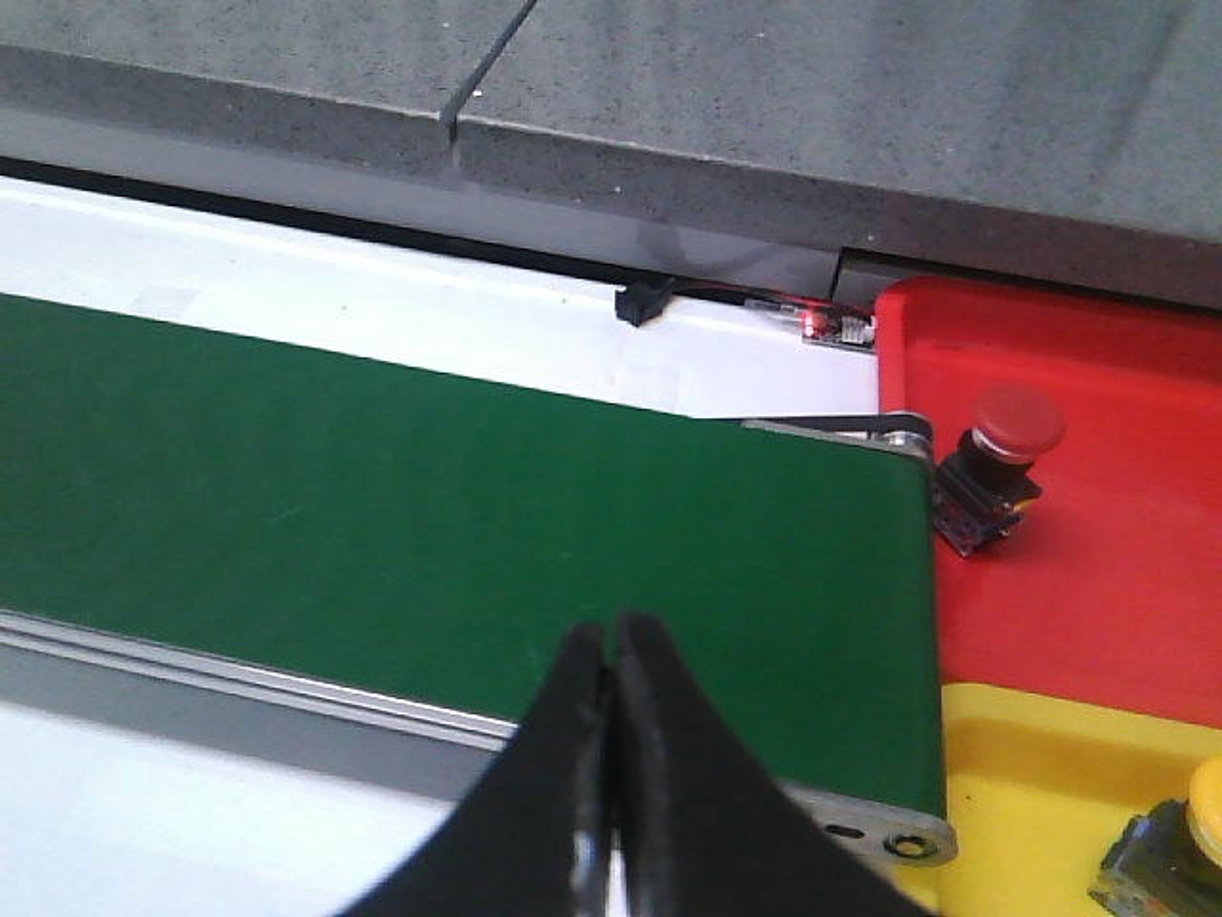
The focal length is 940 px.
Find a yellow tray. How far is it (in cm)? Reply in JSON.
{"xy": [1051, 784], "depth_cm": 35.8}
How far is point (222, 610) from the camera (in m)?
0.32
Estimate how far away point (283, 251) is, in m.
0.57
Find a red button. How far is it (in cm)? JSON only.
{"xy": [1012, 426], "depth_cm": 38.9}
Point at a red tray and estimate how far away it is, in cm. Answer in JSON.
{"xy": [1117, 575], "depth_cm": 43.3}
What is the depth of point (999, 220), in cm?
47.6
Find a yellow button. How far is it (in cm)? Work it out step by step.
Pixel: (1201, 809)
Opposite edges: (1203, 763), (1203, 853)
Span in pixels = 853 - 763 = 90 px
Real span ≈ 2.6 cm
Depth = focal length · real span / span in pixels = 940 · 2.6 / 90 = 27.2 cm
